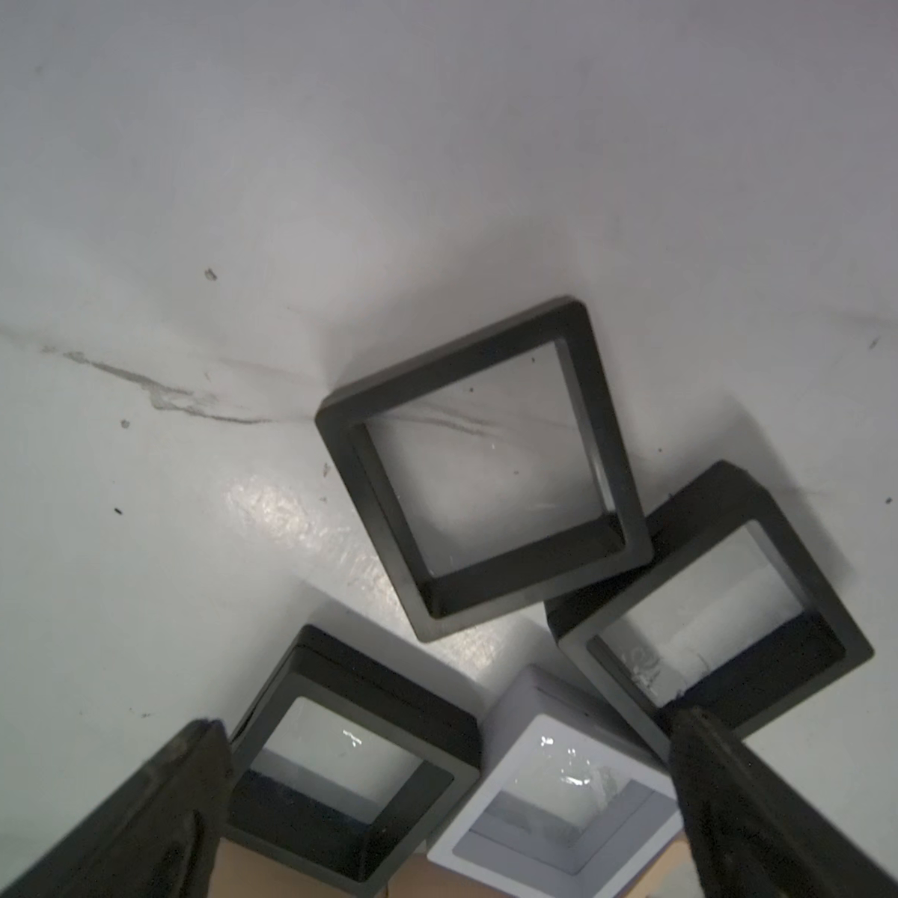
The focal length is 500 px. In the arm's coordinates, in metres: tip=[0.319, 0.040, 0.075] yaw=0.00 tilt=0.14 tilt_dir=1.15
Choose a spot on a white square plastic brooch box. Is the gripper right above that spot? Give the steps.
White square plastic brooch box: at (569, 818)
Where the gripper would land: (424, 582)
Error right in the picture ≈ 0.054 m
Error up in the picture ≈ -0.111 m
Picture right, in the arm's axes = (cos(yaw), sin(yaw)) = (cos(0.00), sin(0.00)) = (1.000, 0.000)
Picture up, in the arm's axes = (-sin(yaw), cos(yaw)) = (0.000, 1.000)
Move = error right * picture right + error up * picture up = 0.054 * (1.000, 0.000) + (-0.111) * (0.000, 1.000) = (0.054, -0.111) m
Target = tip + move = (0.319, 0.040) + (0.054, -0.111) = (0.373, -0.071) m
Distance to move = sqrt(0.054^2 + (-0.111)^2) = 0.123 m
Lined up (within 0.02 m)? 0.123 >= 0.02, so no
